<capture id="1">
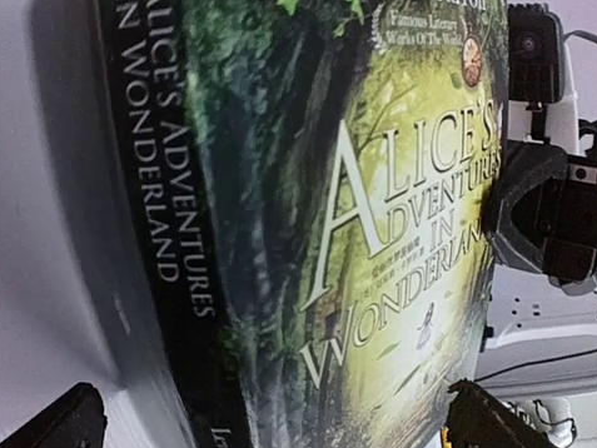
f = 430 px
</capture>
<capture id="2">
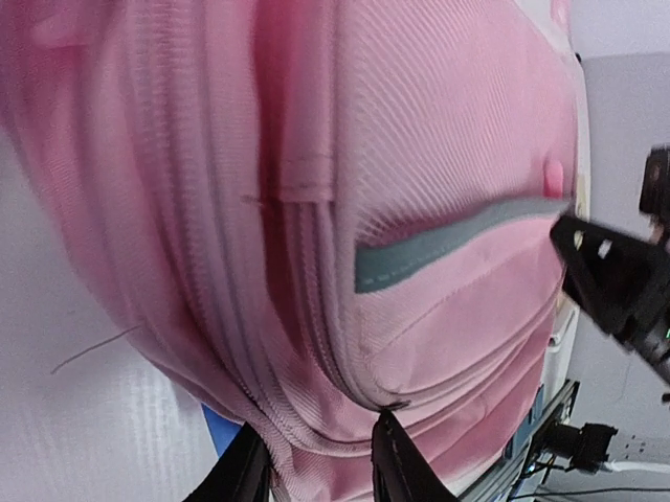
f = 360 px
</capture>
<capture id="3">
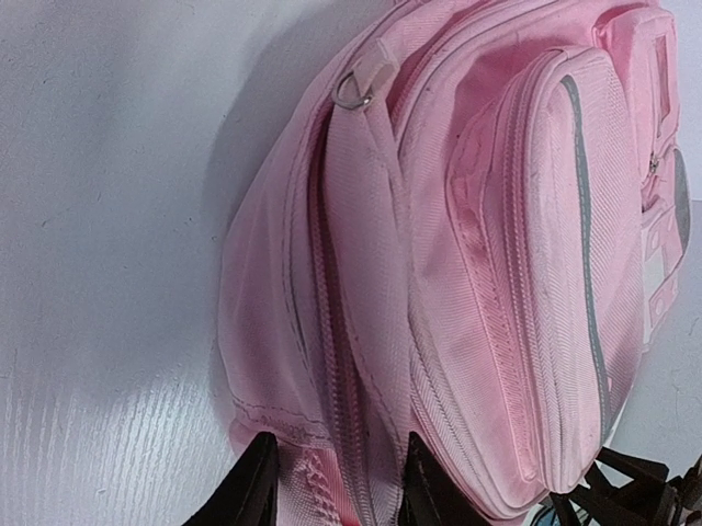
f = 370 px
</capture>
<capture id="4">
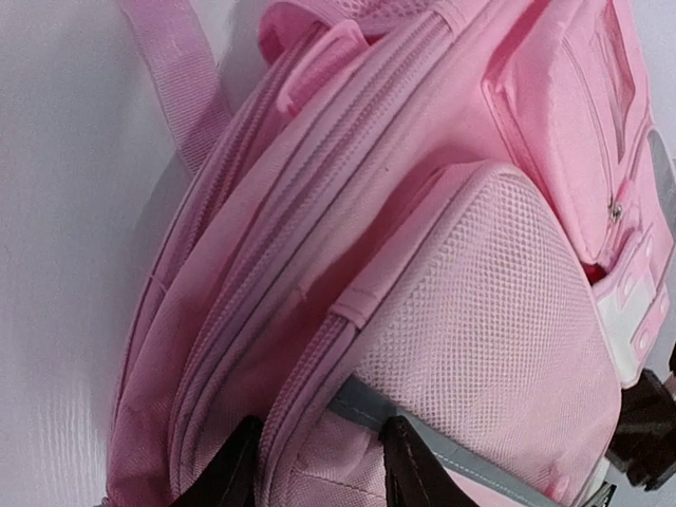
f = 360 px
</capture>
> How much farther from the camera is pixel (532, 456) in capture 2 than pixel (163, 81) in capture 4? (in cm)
34.0
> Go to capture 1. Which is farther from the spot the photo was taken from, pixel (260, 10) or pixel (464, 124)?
pixel (464, 124)
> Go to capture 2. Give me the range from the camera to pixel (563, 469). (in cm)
44.7
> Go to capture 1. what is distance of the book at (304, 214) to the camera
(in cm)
8.3
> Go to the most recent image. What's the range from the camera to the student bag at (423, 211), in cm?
8.7
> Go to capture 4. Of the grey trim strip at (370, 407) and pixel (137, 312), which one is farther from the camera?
pixel (137, 312)
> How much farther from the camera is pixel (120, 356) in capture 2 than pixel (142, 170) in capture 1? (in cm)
4.4
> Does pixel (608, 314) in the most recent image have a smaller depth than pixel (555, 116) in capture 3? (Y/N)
N
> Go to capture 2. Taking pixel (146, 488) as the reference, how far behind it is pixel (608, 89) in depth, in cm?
46.2
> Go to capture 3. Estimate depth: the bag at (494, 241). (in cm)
10.4
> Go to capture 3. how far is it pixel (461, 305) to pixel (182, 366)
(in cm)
10.0
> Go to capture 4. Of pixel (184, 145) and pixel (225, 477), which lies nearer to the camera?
pixel (225, 477)
